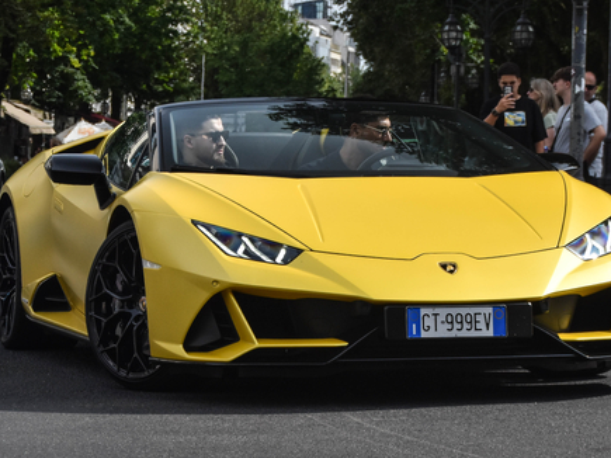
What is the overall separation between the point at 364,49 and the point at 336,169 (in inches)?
1603

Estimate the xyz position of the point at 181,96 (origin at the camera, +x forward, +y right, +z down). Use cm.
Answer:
(7117, -620, -666)

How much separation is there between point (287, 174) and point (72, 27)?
3273 centimetres

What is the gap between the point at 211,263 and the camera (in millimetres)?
5194

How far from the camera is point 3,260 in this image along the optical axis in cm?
765

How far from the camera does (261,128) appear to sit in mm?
6293

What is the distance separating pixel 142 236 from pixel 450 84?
50690mm

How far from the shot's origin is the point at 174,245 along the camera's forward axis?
5354mm

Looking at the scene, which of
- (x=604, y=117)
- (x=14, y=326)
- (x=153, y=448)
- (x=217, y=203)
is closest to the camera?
(x=153, y=448)

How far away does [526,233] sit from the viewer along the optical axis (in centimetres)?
542

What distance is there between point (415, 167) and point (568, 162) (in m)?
0.92

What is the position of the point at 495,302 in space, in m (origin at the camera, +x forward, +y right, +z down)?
(5.13, 0.69, 0.27)

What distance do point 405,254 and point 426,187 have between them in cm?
67

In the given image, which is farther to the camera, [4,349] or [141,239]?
[4,349]

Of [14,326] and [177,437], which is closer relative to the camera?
[177,437]

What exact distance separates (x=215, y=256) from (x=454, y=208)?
3.31 ft

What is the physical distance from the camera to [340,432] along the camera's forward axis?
4795 millimetres

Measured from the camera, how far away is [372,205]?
18.2 ft

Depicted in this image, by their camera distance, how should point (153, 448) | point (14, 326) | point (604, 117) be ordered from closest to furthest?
point (153, 448)
point (14, 326)
point (604, 117)

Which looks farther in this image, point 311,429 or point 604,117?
point 604,117

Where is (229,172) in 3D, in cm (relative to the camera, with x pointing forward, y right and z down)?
(591, -32, -24)

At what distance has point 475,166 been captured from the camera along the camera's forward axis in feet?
20.4

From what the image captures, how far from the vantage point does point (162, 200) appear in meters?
5.60
